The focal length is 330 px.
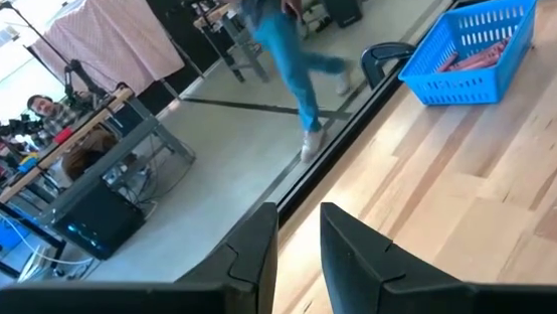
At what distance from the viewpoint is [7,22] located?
352.1 centimetres

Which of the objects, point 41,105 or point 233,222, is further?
point 41,105

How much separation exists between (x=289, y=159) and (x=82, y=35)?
321.0cm

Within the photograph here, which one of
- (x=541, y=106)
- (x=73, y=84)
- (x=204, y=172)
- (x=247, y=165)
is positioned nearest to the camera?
(x=541, y=106)

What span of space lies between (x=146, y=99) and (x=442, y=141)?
189.03 inches

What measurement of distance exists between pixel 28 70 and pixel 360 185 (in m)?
4.634

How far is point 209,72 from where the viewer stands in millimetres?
5071

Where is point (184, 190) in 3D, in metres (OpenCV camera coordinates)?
(-0.792, 0.284, 2.715)

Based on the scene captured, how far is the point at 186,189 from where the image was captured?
105.93 inches

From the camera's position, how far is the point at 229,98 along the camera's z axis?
12.457ft

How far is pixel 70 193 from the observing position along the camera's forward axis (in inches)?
96.72

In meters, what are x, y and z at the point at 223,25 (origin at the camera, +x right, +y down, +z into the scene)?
(-0.580, -1.381, 3.431)

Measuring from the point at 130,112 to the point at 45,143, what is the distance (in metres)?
0.740

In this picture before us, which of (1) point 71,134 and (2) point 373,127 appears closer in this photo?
(2) point 373,127

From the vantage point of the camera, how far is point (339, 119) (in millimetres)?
2189

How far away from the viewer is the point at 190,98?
4794 mm

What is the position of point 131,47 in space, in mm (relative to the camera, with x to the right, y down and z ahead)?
(-1889, -1396, 4128)

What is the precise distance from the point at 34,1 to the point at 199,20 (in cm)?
200.1

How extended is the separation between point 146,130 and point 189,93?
89.29 inches

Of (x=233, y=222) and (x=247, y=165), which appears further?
(x=247, y=165)

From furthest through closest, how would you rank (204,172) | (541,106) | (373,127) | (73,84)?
(73,84), (204,172), (373,127), (541,106)

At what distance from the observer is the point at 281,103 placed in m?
2.887

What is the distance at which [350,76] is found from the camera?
2.538 metres
